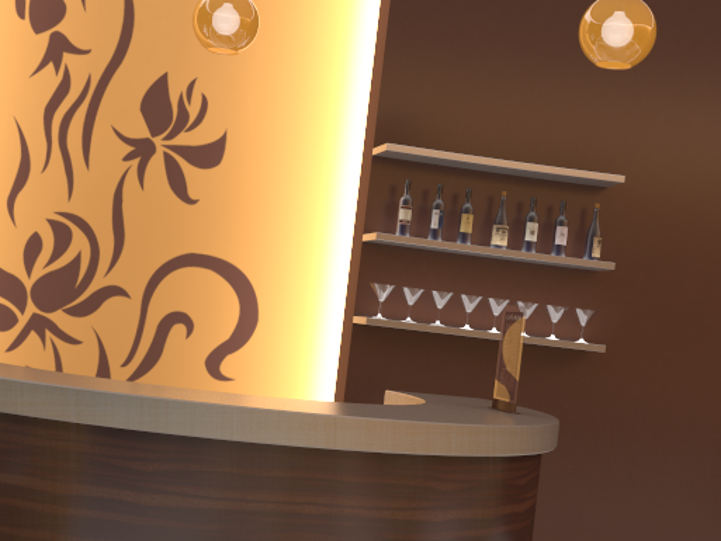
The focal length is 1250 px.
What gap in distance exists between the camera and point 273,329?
702 cm

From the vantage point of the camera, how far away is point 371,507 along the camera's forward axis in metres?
3.73

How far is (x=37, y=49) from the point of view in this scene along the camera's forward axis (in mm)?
6494

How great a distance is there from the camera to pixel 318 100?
7118mm

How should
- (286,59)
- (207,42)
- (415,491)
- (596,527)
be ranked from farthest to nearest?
1. (286,59)
2. (596,527)
3. (207,42)
4. (415,491)

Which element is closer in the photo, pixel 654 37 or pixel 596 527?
pixel 654 37

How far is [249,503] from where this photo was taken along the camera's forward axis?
3.57 metres

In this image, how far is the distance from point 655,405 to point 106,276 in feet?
9.83

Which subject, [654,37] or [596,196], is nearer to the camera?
[654,37]

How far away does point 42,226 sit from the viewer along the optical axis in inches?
256

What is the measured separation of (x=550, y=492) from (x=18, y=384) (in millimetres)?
3743

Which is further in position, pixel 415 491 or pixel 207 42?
pixel 207 42

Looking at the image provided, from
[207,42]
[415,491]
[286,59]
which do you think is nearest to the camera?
[415,491]

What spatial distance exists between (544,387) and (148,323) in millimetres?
2149

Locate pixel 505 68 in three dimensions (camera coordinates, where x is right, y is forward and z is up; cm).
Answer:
(76, 660, 106)

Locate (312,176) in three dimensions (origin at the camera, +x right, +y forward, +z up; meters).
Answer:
(-0.27, 7.11, 0.54)

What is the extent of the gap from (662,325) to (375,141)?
5.91ft

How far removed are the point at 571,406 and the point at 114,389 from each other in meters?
3.57

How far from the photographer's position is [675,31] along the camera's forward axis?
6718 mm

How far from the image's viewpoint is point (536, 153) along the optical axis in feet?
21.7

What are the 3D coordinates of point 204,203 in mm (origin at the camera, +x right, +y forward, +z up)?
(-863, 6858, 372)

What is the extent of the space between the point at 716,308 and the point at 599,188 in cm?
88

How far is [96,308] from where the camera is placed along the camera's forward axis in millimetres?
6620
